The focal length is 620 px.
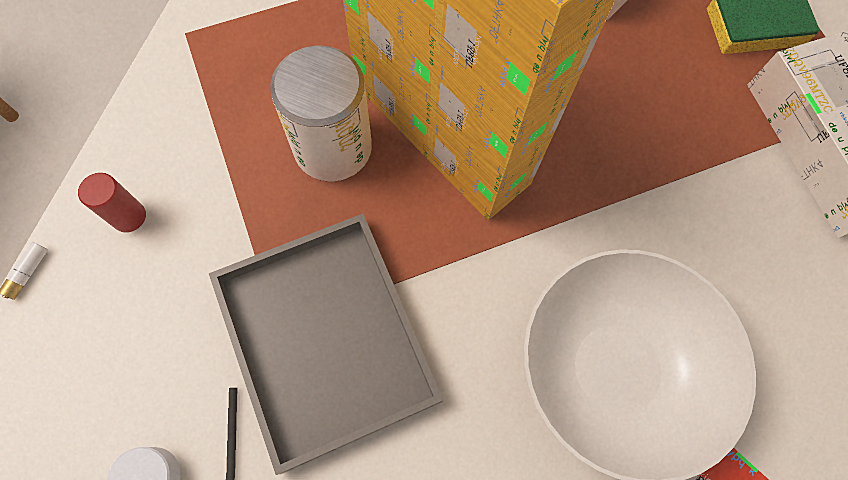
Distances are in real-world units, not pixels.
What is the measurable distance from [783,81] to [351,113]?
0.404m

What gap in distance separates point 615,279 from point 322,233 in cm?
25.5

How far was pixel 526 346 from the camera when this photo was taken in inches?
18.74

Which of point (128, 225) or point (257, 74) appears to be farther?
point (257, 74)

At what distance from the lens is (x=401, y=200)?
0.570 metres

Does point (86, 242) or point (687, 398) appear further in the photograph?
point (86, 242)

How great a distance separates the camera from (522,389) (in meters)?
0.520

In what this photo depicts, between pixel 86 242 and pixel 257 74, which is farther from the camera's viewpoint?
pixel 257 74

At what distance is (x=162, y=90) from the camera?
0.606m

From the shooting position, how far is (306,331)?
0.525m

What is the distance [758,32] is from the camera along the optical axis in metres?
0.611

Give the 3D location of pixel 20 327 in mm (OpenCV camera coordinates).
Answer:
(-345, 75, 527)

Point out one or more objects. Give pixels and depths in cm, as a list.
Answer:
- bowl (640, 366): 52.5 cm
- battery (22, 271): 52.9 cm

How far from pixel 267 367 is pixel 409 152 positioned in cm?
23.4

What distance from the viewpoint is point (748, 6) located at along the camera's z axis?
24.45 inches

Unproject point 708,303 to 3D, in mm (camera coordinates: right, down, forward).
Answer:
(232, 52, 504)

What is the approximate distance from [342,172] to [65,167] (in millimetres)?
1053

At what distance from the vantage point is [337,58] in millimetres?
490
